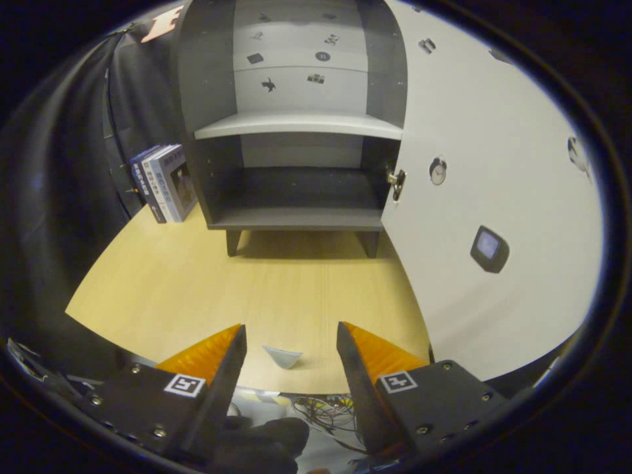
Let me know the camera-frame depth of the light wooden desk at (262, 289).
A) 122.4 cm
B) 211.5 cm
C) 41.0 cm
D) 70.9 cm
C)
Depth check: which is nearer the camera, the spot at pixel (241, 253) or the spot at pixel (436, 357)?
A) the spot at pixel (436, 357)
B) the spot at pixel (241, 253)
A)
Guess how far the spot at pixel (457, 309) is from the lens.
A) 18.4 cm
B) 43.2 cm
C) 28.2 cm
A)
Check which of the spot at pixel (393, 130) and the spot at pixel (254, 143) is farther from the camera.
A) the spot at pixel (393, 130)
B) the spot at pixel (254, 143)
B)
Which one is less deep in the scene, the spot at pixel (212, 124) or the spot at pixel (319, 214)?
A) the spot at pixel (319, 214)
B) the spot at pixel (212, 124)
B)
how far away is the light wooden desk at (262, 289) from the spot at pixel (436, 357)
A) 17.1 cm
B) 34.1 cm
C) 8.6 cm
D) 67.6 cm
B)
